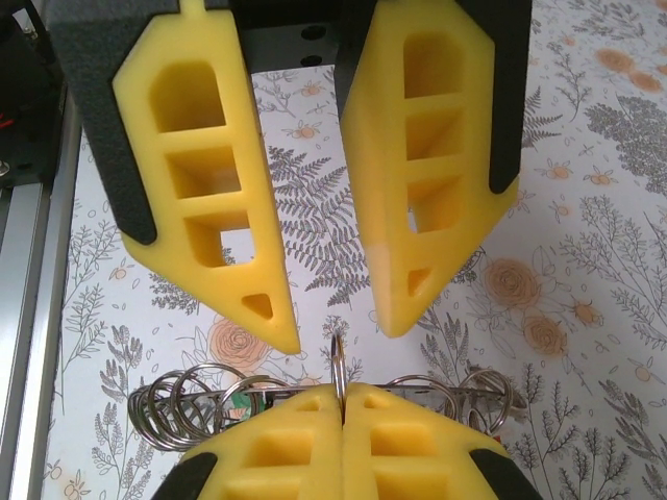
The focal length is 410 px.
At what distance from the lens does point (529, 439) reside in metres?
0.24

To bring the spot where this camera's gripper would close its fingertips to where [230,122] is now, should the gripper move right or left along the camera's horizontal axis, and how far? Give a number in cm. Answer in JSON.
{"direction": "left", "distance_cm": 1.9}

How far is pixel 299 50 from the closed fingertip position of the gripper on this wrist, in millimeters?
91

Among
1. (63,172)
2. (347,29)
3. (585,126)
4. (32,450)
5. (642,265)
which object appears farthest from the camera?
(585,126)

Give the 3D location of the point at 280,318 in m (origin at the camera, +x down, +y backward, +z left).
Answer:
(0.013, -0.078, 0.011)

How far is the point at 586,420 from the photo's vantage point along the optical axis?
9.74 inches

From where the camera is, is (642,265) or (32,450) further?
(642,265)

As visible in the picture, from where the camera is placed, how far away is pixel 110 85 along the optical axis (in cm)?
6.3

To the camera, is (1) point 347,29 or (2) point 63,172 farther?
(2) point 63,172

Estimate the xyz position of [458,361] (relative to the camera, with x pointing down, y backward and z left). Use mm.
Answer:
(73, -263, -79)

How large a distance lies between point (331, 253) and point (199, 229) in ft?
0.74

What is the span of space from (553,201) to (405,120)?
12.33 inches

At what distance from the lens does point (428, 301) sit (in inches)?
3.29

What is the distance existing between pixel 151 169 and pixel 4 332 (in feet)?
0.90

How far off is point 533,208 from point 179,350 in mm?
287

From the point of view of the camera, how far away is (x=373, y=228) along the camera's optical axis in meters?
0.09

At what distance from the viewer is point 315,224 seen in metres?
0.31

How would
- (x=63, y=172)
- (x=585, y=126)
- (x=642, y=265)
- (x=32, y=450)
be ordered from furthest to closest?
(x=585, y=126), (x=63, y=172), (x=642, y=265), (x=32, y=450)

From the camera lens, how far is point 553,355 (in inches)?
10.56

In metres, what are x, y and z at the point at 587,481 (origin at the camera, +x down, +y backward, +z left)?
(0.133, -0.230, -0.144)

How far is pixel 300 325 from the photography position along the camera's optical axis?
27.1 centimetres

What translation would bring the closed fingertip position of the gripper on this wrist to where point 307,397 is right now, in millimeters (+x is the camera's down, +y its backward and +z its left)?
(-6, 11, 7)

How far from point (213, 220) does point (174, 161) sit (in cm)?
1.2

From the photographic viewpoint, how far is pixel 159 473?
224 mm

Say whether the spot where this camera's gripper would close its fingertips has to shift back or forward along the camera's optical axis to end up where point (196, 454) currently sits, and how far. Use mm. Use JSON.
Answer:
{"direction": "back", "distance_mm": 30}

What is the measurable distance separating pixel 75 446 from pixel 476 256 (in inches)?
11.23

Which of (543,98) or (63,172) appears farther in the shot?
(543,98)
